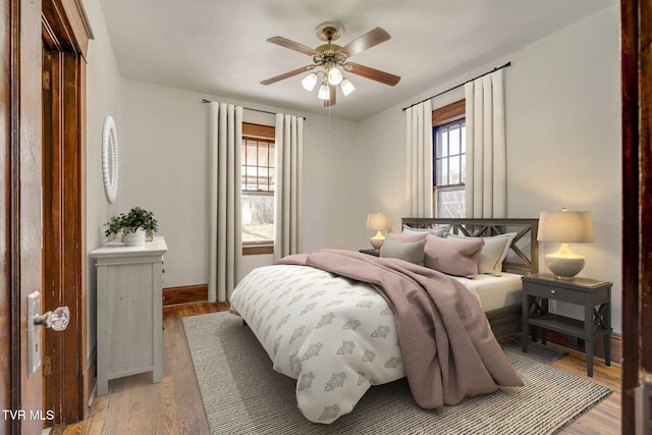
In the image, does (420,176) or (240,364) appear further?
(420,176)

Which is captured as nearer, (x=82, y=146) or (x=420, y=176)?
(x=82, y=146)

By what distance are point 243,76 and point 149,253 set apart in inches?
99.1

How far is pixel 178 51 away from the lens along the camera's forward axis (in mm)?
3262

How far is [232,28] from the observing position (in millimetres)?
2854

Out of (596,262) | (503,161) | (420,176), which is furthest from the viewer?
(420,176)

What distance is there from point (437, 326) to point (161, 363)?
1872 millimetres

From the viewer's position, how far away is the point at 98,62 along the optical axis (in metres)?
2.50

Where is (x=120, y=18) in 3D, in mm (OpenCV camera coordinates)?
(-1717, -1661, 2740)

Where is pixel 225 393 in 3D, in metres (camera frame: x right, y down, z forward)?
(-0.64, 1.13, 2.11)

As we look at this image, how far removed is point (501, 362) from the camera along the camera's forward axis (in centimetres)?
207

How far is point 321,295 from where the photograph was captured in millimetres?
2129

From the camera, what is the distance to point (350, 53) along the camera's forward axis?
2561 millimetres

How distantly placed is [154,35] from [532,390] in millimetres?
4092

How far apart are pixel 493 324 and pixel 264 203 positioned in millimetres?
3398

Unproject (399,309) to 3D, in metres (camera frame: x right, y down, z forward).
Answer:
(0.45, 0.56, 2.00)

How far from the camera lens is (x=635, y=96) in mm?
388

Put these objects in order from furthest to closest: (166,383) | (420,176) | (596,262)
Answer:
(420,176) → (596,262) → (166,383)

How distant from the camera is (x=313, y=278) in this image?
2.50 m

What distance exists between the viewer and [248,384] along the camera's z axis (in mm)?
2209

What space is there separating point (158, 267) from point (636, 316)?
7.83 ft

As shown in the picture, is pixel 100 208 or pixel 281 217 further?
pixel 281 217

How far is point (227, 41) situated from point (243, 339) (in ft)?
9.06
